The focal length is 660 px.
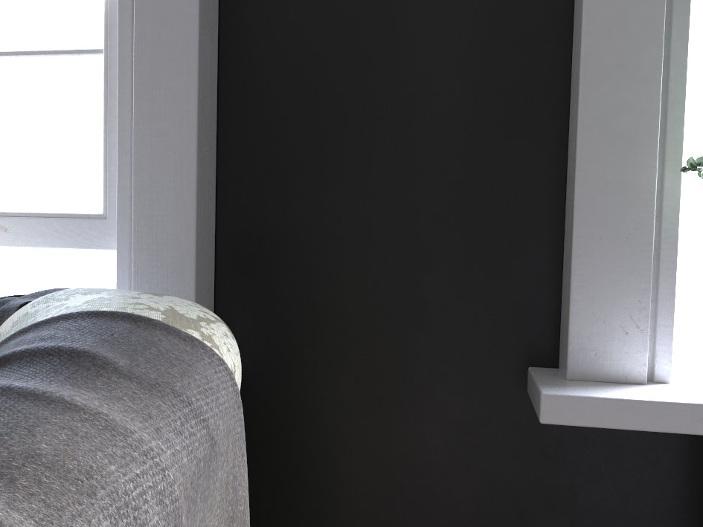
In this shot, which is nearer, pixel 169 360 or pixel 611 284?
pixel 169 360

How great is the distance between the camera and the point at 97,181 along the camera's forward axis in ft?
6.11

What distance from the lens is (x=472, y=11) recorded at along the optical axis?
1699 millimetres

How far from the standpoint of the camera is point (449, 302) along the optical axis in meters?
1.73

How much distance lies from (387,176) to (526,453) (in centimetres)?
81

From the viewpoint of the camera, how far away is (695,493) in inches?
64.9

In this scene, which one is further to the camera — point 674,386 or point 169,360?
point 674,386

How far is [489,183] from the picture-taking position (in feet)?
5.60

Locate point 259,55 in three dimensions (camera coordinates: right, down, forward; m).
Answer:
(-0.25, -0.57, 1.80)

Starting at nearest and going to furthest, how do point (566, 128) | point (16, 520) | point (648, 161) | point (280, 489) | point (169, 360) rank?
point (16, 520)
point (169, 360)
point (648, 161)
point (566, 128)
point (280, 489)

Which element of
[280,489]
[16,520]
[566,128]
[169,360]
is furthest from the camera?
[280,489]

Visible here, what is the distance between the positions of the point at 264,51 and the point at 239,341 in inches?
31.4

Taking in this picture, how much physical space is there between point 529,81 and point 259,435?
3.90 ft

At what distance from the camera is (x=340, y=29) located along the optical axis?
5.77 feet

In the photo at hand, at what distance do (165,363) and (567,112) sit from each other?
4.24 feet

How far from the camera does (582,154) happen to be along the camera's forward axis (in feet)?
5.03

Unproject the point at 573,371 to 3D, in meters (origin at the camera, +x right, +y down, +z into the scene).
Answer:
(0.52, 0.25, 1.55)

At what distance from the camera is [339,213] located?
5.83 feet

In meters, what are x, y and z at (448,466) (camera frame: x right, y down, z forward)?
(0.26, 0.54, 1.75)

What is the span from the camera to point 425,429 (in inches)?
69.2

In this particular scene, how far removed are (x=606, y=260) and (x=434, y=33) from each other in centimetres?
72

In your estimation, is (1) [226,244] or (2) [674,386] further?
(1) [226,244]

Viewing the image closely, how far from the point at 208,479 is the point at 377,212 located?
1.13 meters
